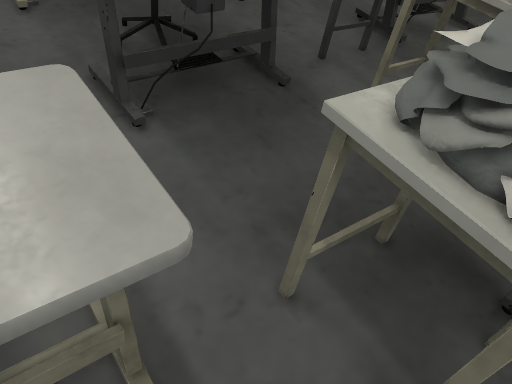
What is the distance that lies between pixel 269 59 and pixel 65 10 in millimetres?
1429

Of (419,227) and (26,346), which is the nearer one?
(26,346)

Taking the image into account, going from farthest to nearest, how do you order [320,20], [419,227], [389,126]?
1. [320,20]
2. [419,227]
3. [389,126]

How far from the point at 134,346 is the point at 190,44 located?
147.5 cm

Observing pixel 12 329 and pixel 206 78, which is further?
pixel 206 78

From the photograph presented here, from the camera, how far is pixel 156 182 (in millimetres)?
653

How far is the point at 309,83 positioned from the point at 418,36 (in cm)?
142.1

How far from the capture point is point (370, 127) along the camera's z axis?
0.862 m

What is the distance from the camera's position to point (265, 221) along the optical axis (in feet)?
5.444

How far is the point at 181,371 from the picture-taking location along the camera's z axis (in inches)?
47.03

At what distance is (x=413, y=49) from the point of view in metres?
3.141

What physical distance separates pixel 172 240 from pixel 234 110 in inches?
66.43

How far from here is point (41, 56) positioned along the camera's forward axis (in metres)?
2.280

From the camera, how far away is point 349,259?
158.5cm

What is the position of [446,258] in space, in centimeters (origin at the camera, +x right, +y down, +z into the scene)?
(76.7, 26.8, 166.5)

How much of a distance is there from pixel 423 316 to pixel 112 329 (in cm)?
105.4

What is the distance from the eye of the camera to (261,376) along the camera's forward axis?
1219 mm

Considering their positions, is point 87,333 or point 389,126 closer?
point 389,126

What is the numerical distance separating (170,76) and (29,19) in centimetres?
103.5

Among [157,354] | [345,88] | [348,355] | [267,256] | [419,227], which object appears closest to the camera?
[157,354]

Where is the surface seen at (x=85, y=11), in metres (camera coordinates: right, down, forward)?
(-1.137, -1.204, 2.757)

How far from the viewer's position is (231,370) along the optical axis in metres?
1.218

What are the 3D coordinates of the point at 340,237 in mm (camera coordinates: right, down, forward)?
(280, 151, 1368)
